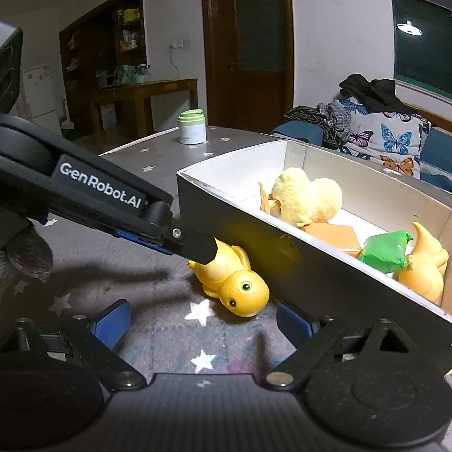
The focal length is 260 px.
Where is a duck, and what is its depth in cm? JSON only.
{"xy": [229, 280], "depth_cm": 17.8}
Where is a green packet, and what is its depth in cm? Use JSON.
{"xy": [384, 251], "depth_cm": 17.5}
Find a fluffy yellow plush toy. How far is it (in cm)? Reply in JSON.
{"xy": [300, 201], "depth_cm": 23.5}
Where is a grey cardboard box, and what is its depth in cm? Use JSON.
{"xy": [304, 272], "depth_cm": 16.2}
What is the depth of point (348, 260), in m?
0.132
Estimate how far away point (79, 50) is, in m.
2.924
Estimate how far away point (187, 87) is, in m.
2.121
